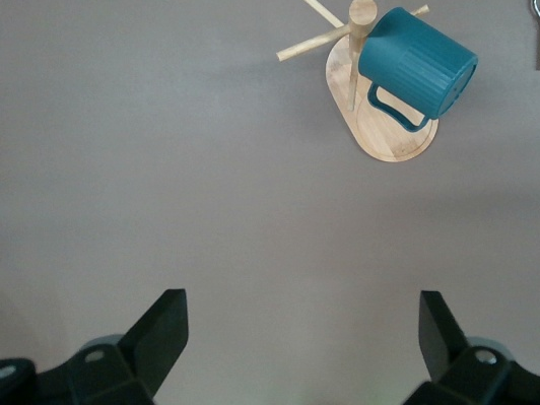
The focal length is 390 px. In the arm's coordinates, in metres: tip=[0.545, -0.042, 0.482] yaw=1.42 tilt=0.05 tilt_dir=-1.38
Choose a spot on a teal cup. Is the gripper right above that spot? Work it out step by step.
Teal cup: at (409, 60)
Going straight down, the gripper lands at: (336, 172)
Error right in the image ~ 0.079 m
Error up in the image ~ 0.138 m
Image right, in the arm's axes = (cos(yaw), sin(yaw)) = (cos(1.42), sin(1.42)) = (0.150, 0.989)
Image up, in the arm's axes = (-sin(yaw), cos(yaw)) = (-0.989, 0.150)
Move = error right * image right + error up * image up = 0.079 * (0.150, 0.989) + 0.138 * (-0.989, 0.150) = (-0.125, 0.099) m
Goal = tip + move = (0.545, -0.042) + (-0.125, 0.099) = (0.420, 0.057) m
Distance to move = sqrt((-0.125)**2 + 0.099**2) = 0.159 m
Lined up (within 0.02 m)? 0.159 >= 0.02, so no
